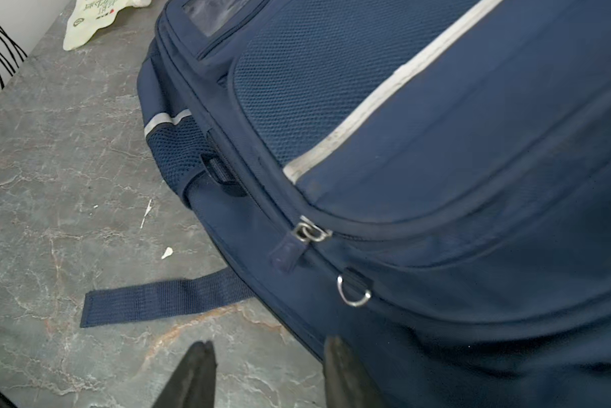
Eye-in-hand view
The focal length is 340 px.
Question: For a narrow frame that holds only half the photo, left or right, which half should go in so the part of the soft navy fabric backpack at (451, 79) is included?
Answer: right

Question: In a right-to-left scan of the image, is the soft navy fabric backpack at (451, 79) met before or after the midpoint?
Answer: before

